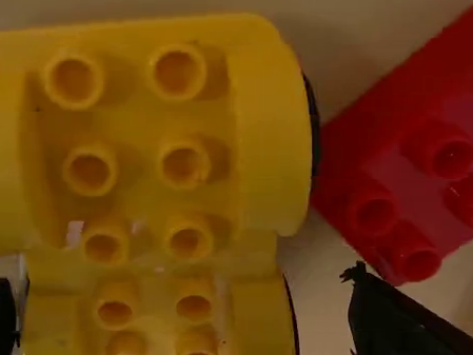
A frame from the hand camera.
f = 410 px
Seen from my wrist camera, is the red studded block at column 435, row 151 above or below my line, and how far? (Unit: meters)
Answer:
up by 0.041 meters
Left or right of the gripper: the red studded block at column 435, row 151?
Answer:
right
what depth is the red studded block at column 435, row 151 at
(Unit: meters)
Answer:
0.072 meters
